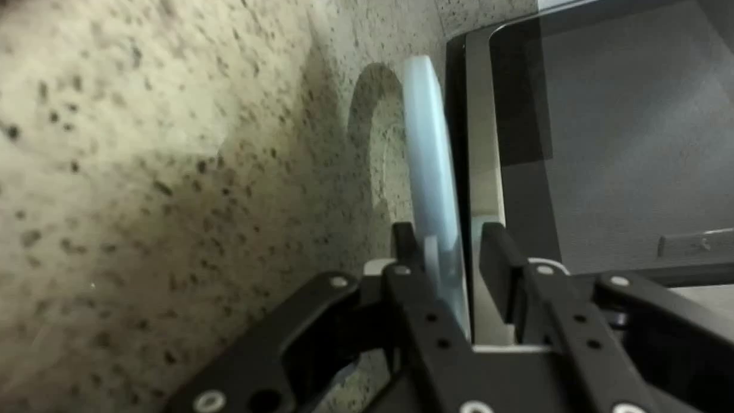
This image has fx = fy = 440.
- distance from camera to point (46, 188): 73 mm
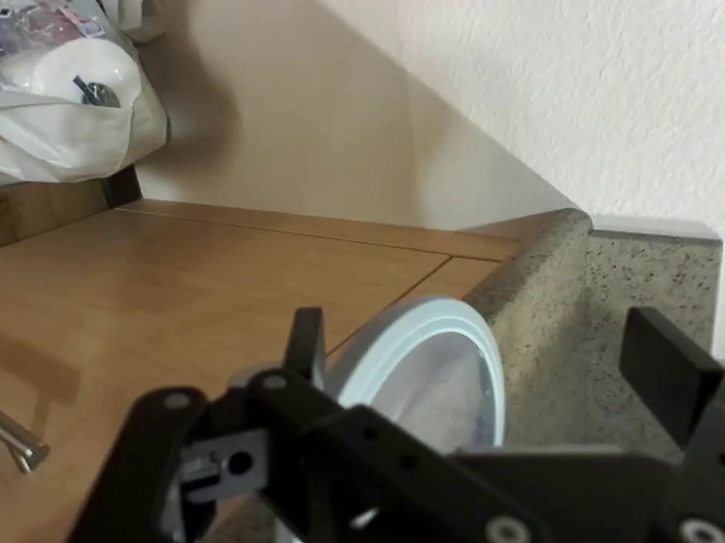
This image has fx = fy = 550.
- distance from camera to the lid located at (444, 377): 307 mm
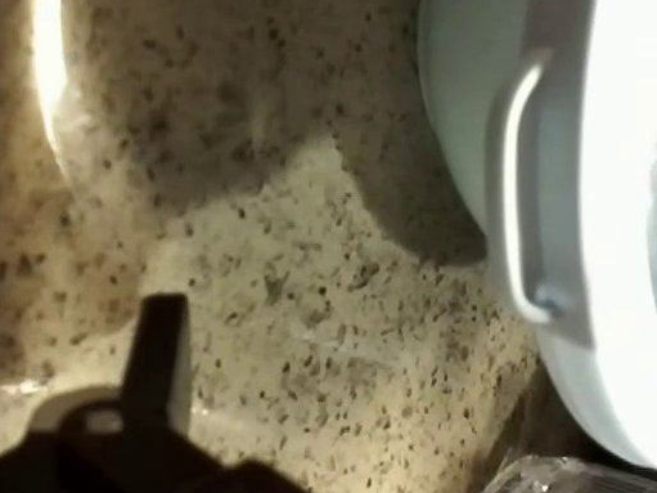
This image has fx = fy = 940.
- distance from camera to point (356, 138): 231 mm
